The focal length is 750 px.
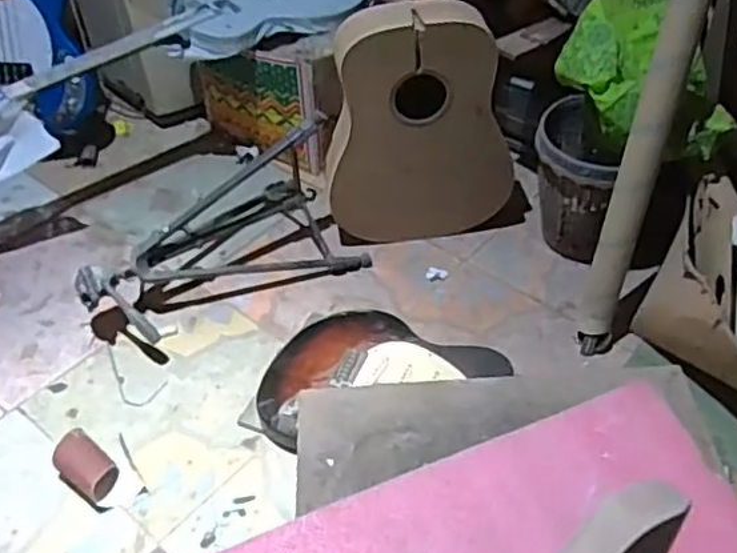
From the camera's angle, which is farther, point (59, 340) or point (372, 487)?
point (59, 340)

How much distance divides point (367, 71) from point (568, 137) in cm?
50.2

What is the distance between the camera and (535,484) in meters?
0.747

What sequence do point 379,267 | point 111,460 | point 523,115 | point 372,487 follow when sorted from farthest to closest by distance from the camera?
1. point 523,115
2. point 379,267
3. point 111,460
4. point 372,487

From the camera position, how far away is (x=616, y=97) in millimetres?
1249

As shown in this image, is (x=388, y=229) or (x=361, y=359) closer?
(x=361, y=359)

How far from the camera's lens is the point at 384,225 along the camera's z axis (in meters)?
1.566

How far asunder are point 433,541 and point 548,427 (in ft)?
0.589

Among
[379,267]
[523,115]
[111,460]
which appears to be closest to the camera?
[111,460]

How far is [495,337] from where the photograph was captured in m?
1.428

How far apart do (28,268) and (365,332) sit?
2.401ft

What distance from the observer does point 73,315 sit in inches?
58.23

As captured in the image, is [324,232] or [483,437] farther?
[324,232]

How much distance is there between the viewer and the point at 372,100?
136.0cm

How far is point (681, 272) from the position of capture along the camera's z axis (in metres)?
1.276

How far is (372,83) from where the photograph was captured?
1.338m

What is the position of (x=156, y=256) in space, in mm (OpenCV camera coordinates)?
(-384, -37, 1391)

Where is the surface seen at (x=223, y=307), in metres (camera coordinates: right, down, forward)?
(-0.283, 0.059, 1.493)

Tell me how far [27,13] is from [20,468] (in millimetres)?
942

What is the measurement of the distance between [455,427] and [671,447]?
226 mm

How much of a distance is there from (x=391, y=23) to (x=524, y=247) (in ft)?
1.793

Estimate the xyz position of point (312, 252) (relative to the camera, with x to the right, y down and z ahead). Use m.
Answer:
(-0.120, -0.053, 1.633)

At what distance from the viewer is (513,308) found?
1460mm
